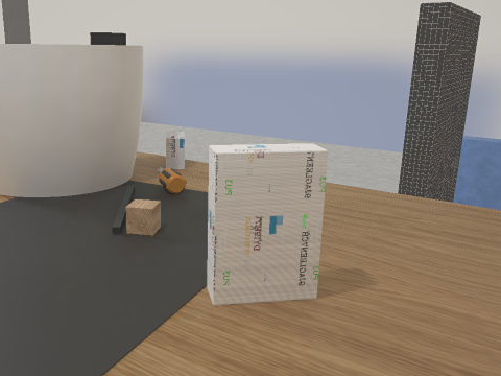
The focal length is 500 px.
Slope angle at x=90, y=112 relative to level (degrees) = 85
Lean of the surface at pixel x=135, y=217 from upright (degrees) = 0
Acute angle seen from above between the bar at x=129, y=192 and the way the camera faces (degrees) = 8
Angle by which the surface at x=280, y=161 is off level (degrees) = 90
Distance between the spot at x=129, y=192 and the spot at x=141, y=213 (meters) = 0.131
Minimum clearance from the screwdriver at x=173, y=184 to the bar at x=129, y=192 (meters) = 0.035
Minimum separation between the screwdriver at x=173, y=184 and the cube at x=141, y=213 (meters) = 0.112
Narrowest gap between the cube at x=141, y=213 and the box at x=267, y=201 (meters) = 0.127
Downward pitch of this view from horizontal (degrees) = 15
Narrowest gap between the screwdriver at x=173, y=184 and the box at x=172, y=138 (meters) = 0.067
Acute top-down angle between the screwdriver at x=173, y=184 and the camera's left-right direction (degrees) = 65
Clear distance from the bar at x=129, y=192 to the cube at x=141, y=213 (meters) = 0.006
